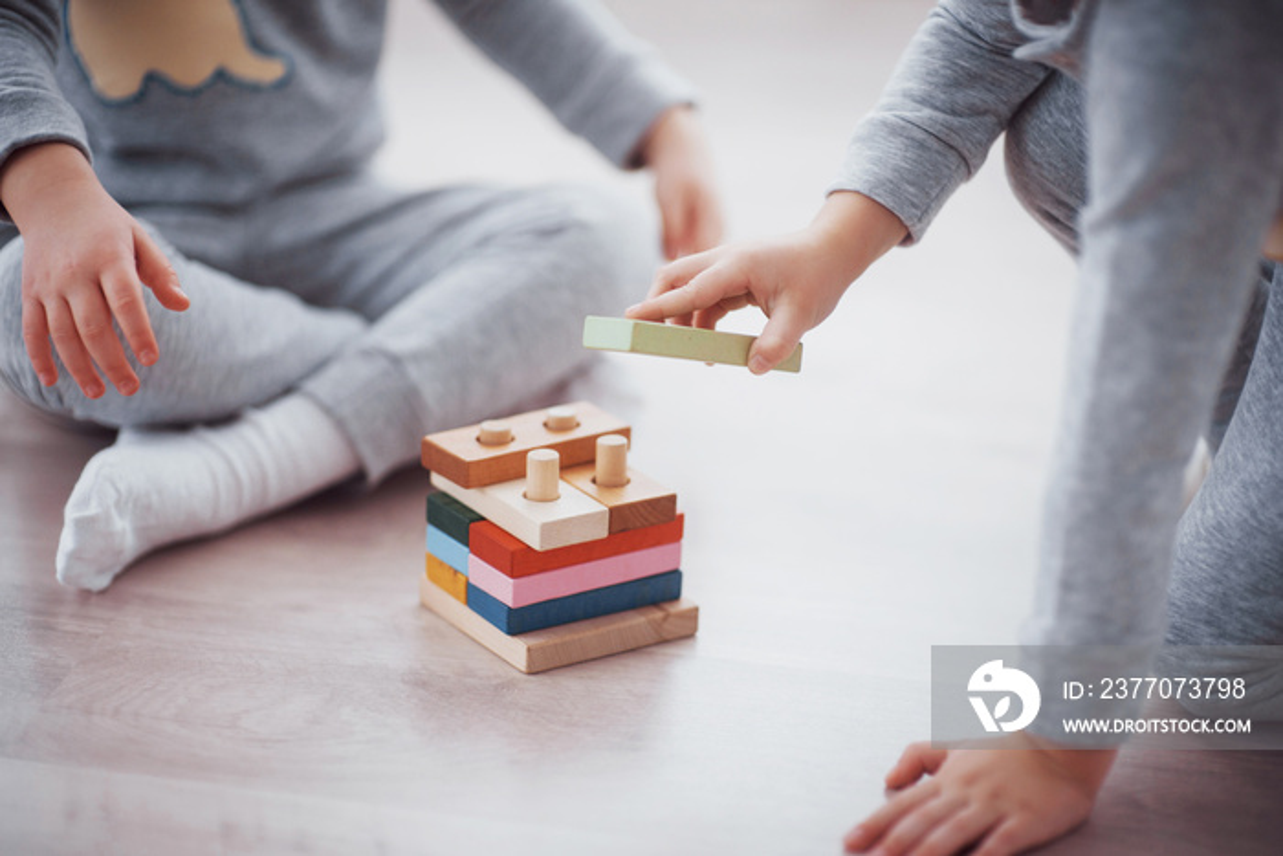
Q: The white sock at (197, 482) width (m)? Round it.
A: ~0.07 metres
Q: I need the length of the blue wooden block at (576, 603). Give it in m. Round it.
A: ~0.12 metres
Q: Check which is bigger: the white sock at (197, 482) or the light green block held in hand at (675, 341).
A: the white sock
